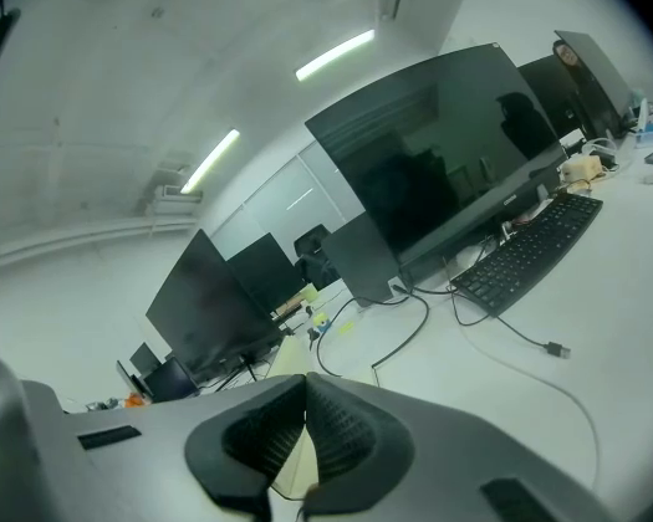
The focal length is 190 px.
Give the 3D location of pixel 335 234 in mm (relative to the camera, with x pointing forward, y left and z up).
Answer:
(536, -25, 76)

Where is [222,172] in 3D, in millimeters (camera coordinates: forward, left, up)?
(3230, 1986, 1793)

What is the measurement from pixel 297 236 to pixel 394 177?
296.7 cm

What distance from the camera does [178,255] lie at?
10.099ft

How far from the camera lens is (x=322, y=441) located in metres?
0.07

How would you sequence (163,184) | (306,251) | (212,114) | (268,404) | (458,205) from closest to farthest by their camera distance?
(268,404) → (458,205) → (306,251) → (212,114) → (163,184)

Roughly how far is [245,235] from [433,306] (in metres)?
3.52

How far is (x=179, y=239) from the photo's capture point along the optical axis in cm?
330.4

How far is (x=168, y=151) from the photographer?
7.524 ft

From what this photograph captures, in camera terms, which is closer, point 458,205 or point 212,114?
point 458,205

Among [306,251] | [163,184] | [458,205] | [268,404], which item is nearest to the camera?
[268,404]

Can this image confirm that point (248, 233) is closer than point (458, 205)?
No

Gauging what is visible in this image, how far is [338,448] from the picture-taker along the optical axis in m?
0.06

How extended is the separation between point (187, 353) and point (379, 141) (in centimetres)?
98.8

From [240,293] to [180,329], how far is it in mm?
398

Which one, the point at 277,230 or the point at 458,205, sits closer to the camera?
the point at 458,205

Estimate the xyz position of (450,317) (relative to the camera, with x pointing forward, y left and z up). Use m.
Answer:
(0.329, -0.244, -0.104)

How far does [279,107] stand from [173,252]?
3.38m

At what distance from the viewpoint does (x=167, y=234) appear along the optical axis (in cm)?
307.4

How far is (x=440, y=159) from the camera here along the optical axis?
349mm

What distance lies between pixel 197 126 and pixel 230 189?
50.62 inches

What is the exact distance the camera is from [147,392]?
89.2cm

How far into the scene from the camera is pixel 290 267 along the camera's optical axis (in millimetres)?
1061
